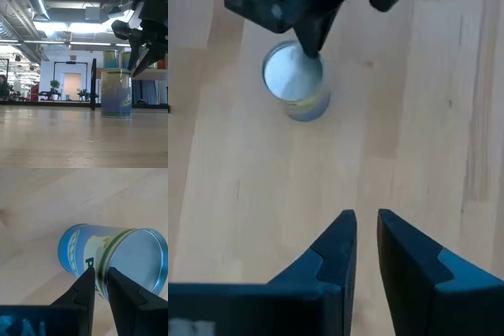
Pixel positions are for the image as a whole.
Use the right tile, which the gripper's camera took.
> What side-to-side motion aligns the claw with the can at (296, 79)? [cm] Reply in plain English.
Maybe 5.3 cm to the left.
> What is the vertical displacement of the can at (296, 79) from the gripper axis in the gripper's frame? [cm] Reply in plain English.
Move 3.7 cm up.
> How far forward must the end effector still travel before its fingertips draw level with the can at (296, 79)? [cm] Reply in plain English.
The can at (296, 79) is 23.5 cm ahead.
